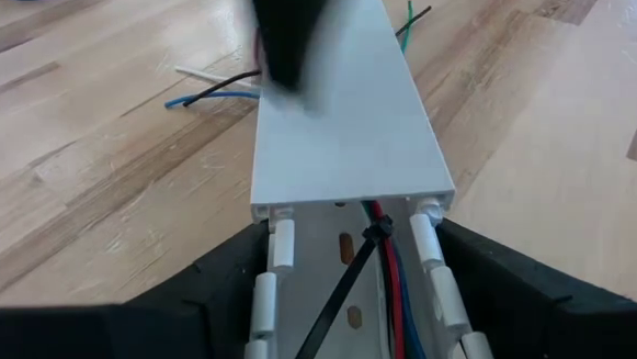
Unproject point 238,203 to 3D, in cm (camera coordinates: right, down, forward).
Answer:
(-3.3, 1.0, 14.5)

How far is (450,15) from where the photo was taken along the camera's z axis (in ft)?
0.758

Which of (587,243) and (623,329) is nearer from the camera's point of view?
(623,329)

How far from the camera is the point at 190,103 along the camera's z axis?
7.38 inches

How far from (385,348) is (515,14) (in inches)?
8.84

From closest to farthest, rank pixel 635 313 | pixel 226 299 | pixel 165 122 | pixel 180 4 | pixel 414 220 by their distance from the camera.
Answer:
pixel 635 313, pixel 226 299, pixel 414 220, pixel 165 122, pixel 180 4

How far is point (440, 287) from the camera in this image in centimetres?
8.3

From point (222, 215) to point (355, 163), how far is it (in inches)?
2.70

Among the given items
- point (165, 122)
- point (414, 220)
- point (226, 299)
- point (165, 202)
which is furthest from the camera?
point (165, 122)

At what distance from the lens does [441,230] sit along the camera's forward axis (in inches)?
3.75

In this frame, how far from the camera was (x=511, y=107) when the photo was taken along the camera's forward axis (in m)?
0.168

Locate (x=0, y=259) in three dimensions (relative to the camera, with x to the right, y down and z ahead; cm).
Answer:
(-12.1, 3.1, 13.7)

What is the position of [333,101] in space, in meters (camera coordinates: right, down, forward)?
(0.005, -0.025, 0.113)

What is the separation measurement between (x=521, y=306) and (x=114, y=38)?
0.894ft

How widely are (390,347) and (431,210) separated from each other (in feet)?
0.144

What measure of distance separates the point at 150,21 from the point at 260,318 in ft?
0.813

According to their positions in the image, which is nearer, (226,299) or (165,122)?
(226,299)

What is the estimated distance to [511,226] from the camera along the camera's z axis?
12.9 cm

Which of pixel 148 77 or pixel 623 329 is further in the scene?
pixel 148 77

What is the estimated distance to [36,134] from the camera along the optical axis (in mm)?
182

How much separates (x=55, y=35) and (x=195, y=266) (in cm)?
26.4

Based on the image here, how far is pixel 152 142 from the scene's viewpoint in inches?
6.74

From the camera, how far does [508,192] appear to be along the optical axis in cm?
13.8
